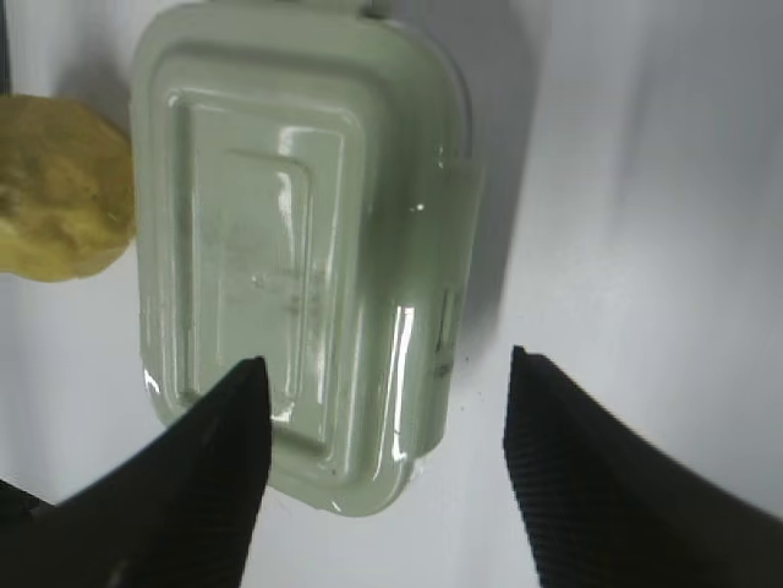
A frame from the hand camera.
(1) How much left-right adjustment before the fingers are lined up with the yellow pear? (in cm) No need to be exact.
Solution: 12cm to the left to line up with the yellow pear.
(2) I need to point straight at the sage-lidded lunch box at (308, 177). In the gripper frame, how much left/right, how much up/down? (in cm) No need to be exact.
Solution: The in-plane displacement from the gripper axis to the sage-lidded lunch box at (308, 177) amounts to 2cm to the left and 3cm up.
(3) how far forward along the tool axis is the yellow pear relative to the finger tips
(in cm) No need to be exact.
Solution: About 12cm, forward only.
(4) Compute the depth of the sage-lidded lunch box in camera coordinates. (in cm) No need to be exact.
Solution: The camera is 16cm from the sage-lidded lunch box.
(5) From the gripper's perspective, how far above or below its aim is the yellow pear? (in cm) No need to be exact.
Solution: The yellow pear is 2cm up.
